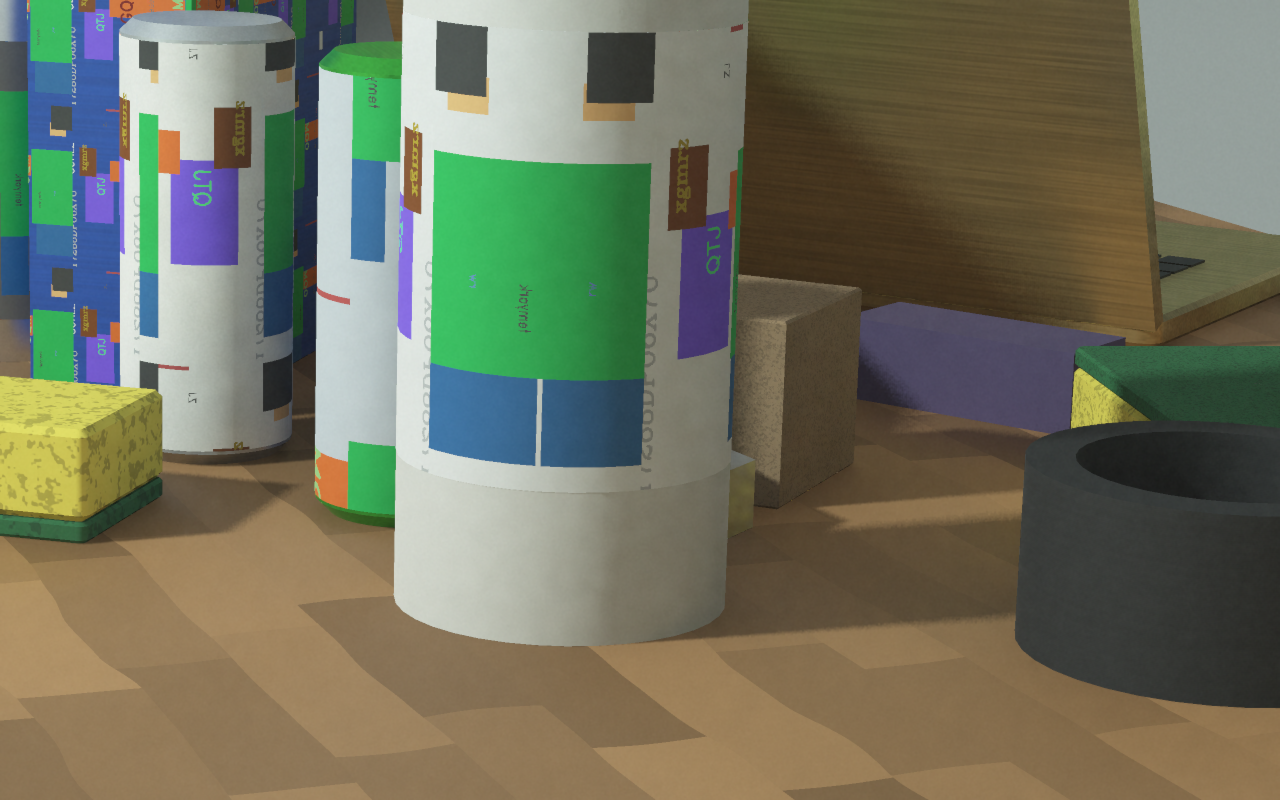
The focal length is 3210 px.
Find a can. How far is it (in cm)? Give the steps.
Position in the image: (208, 228)
Endpoints: (120, 237), (293, 237)
Apparent size = 293 − 120 = 173 px
Actual size ≈ 5.2 cm
Distance = focal length × actual size / apparent size = 3210 × 5.2 / 173 = 96.5 cm
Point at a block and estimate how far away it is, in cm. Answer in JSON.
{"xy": [971, 365], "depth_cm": 107.4}
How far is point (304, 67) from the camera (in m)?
1.11
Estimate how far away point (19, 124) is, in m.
1.10
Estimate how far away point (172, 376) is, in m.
0.97
